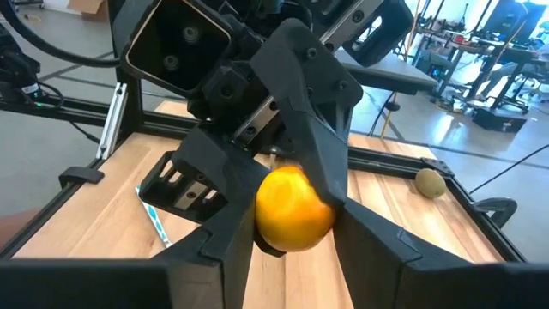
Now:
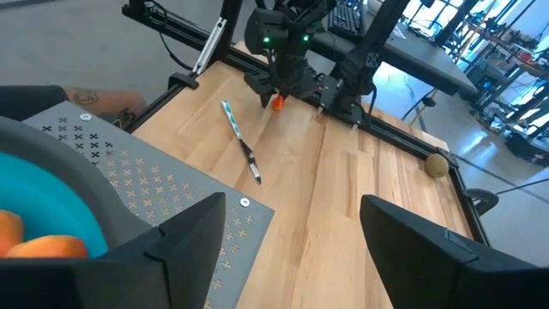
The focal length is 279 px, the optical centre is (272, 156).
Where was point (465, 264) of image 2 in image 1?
on the gripper
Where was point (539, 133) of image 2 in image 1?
[498, 103]
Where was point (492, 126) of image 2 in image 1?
[455, 108]
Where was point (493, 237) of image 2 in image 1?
hidden
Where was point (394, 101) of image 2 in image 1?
[357, 114]
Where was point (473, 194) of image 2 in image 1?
[486, 206]
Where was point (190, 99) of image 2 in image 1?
[89, 200]
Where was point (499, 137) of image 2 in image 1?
[465, 116]
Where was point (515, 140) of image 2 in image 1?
[480, 115]
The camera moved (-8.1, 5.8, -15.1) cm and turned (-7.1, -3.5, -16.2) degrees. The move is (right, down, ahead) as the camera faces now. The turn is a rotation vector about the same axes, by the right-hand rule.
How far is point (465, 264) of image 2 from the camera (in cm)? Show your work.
In image 1: it moves with the camera, so can't triangulate
Estimated depth ≈ 5.7 cm
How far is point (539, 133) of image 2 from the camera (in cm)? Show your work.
In image 1: (498, 103)
Lens distortion: small
Corrected for the turn = (498, 103) rotated by (7.1, 3.5, 16.2) degrees = (543, 136)
Disparity in x = 543 - 539 = 4 px, too small to triangulate
Estimated depth ≈ 359.6 cm
